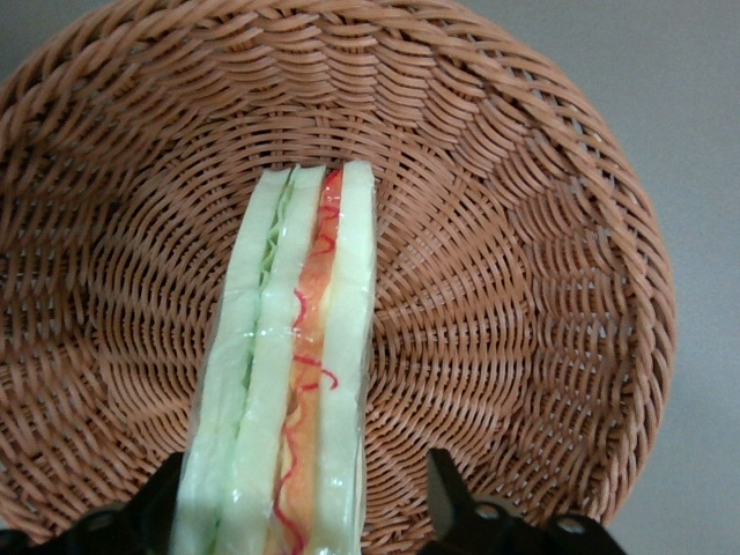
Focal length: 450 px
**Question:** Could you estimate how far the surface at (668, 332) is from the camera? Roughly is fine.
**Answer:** about 18 cm

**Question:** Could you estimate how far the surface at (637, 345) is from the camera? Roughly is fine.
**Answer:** about 18 cm

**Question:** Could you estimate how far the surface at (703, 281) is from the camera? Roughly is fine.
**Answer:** about 23 cm

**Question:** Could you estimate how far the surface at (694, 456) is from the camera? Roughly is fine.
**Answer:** about 25 cm

